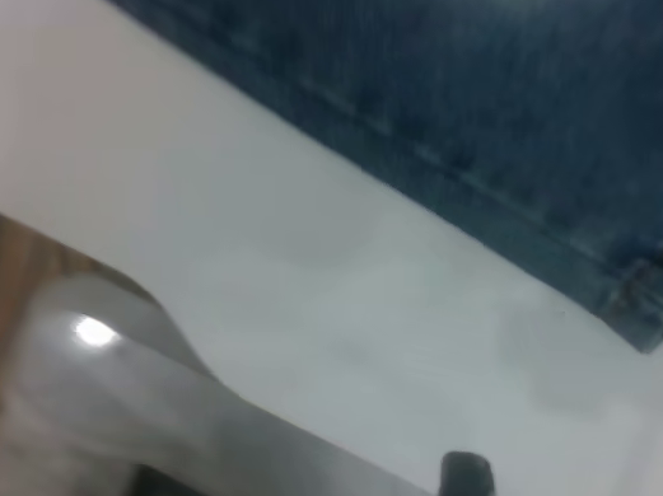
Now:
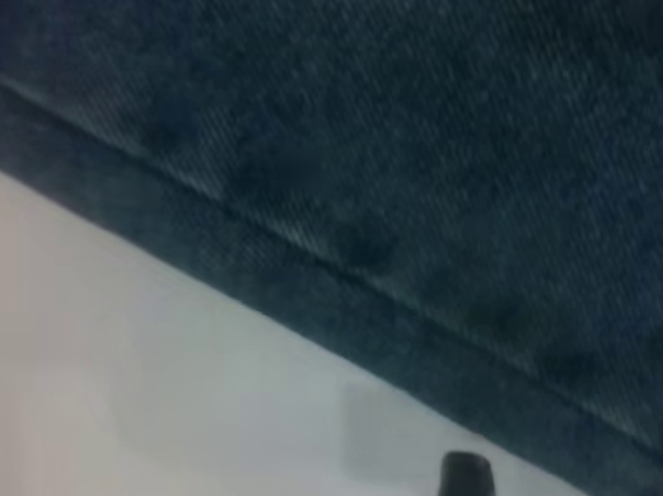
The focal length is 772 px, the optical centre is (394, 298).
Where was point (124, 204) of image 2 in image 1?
[331, 139]
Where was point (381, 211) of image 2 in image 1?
[469, 142]
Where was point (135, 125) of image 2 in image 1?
[342, 96]
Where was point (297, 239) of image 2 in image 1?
[422, 157]
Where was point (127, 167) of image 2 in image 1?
[335, 119]
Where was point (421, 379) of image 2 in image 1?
[487, 239]
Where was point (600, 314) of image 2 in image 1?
[586, 199]
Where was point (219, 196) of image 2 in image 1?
[383, 134]
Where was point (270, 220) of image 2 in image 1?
[409, 147]
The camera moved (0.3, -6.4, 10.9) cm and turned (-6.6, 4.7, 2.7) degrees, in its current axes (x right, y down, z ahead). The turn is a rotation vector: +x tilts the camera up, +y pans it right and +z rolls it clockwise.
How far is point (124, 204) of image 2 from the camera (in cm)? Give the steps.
Same point in image 1: (331, 139)
Lens distortion: small
With the camera's turn undone = (331, 139) rotated by (6.6, -4.7, -2.7) degrees = (254, 46)
Parallax in y = 46 - 204 = -158 px
Pixels from centre = 46 - 298 = -252 px
Depth = (focal length × move down - pixels from centre × move ahead) / parallax = (772 × (-6.4) - (-252) × 10.9) / (-158) = (-4940.8 - (-2746.8)) / (-158) = -2194 / (-158) = 13.9 cm
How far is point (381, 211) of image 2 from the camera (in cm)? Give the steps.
Same point in image 1: (469, 142)
Lens distortion: small
With the camera's turn undone = (469, 142) rotated by (6.6, -4.7, -2.7) degrees = (397, 46)
Parallax in y = 46 - 211 = -165 px
Pixels from centre = 46 - 298 = -252 px
Depth = (focal length × move down - pixels from centre × move ahead) / parallax = (772 × (-6.4) - (-252) × 10.9) / (-165) = (-4940.8 - (-2746.8)) / (-165) = -2194 / (-165) = 13.3 cm
